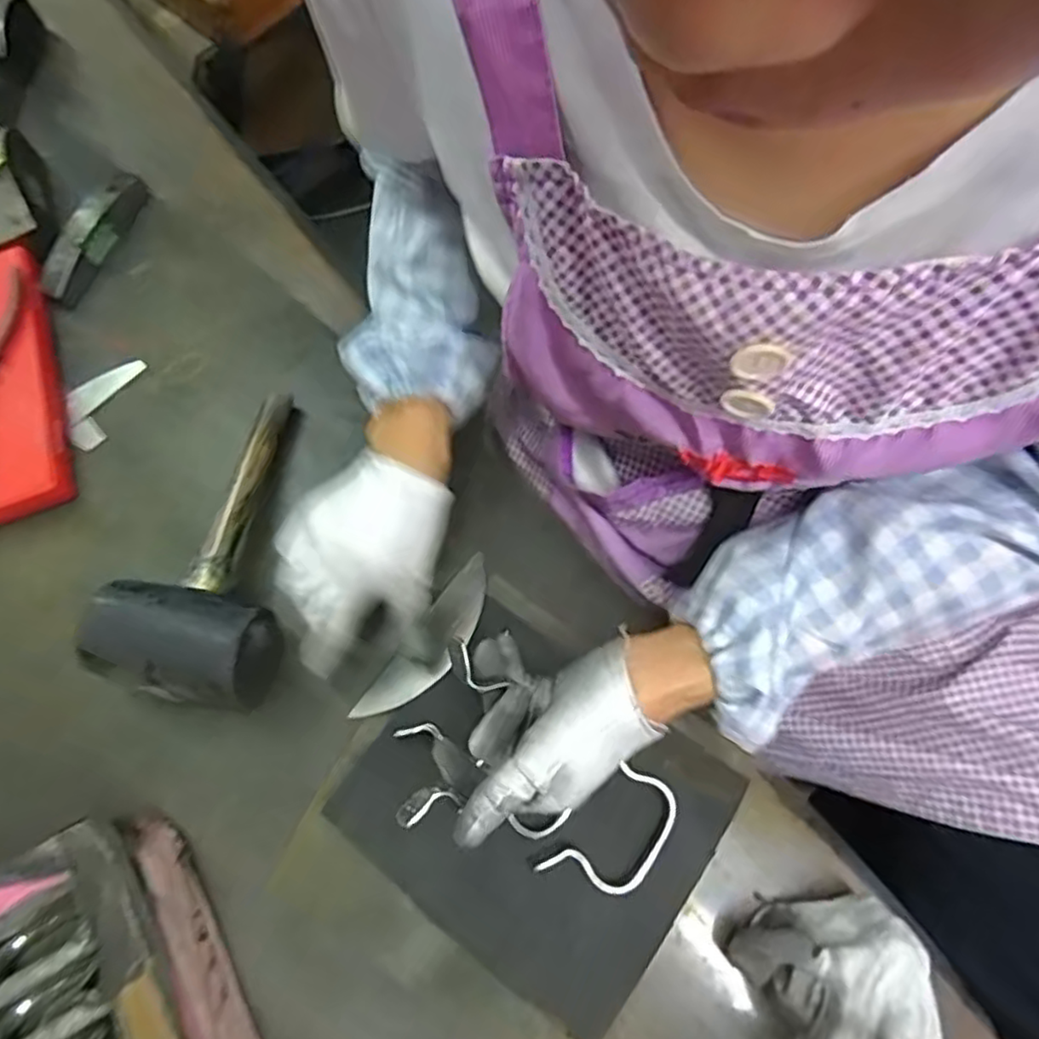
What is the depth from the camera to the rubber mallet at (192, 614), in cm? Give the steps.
Edges: (268, 398), (250, 709)
Actual size parallel to the image plane ≈ 22.0 cm
Apparent size = √((268 - 250)² + (709 - 398)²) = 312 px
Focal length ≈ 680 px
Depth = focal length · actual size / apparent size = 680 · 22.0 / 312 = 47.9 cm
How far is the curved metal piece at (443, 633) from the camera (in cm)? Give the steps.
Edges: (482, 555), (355, 720)
Actual size parallel to the image plane ≈ 14.3 cm
Apparent size = √((482 - 355)² + (720 - 555)²) = 208 px
Depth = focal length · actual size / apparent size = 680 · 14.3 / 208 = 46.8 cm
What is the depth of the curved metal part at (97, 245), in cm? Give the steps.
Edges: (134, 175), (47, 296)
Actual size parallel to the image plane ≈ 13.6 cm
Apparent size = √((134 - 47)² + (296 - 175)²) = 149 px
Depth = focal length · actual size / apparent size = 680 · 13.6 / 149 = 62.1 cm
